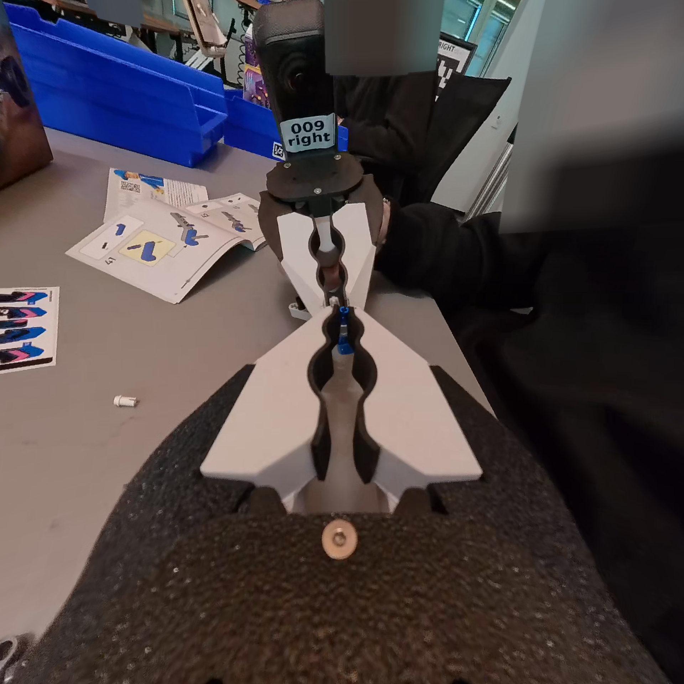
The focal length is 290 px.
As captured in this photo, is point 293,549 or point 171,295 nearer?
point 293,549

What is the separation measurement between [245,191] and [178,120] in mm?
117

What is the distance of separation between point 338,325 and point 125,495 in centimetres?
9.1

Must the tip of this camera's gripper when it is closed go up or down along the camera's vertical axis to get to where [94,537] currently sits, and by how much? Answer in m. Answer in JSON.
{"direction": "down", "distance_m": 0.099}

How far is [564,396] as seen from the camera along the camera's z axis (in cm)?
23.4

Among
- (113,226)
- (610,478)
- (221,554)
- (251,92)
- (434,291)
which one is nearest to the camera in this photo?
(221,554)

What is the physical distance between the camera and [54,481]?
0.435 ft

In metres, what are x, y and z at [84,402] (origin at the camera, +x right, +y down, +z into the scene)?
(-0.144, 0.034, 0.161)

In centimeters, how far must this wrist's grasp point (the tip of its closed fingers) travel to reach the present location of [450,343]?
19.9

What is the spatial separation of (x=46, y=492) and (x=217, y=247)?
213mm

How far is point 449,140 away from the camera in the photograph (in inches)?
41.93

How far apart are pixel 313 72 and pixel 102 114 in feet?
1.342

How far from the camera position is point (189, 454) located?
68 mm

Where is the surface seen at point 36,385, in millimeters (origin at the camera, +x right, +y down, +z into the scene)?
(-170, 24, 159)

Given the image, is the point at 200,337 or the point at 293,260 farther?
the point at 200,337

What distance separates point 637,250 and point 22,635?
413 mm

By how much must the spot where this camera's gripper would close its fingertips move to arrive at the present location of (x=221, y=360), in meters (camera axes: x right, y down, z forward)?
(-0.087, 0.028, 0.056)

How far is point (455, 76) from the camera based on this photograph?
116.7 centimetres

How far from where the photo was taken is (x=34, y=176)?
0.305m

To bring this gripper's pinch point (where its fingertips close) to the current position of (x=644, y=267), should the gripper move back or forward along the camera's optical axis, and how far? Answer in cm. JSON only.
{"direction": "forward", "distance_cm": 7.2}

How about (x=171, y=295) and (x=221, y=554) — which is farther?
(x=171, y=295)

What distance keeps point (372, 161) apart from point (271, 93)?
0.888m

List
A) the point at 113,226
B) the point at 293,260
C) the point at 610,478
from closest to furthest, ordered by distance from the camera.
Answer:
the point at 293,260, the point at 610,478, the point at 113,226

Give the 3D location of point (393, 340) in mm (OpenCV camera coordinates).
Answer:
(20, 0, 111)

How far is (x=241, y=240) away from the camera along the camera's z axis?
290mm

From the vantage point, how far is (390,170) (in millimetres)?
991

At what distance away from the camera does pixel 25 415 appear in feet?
0.485
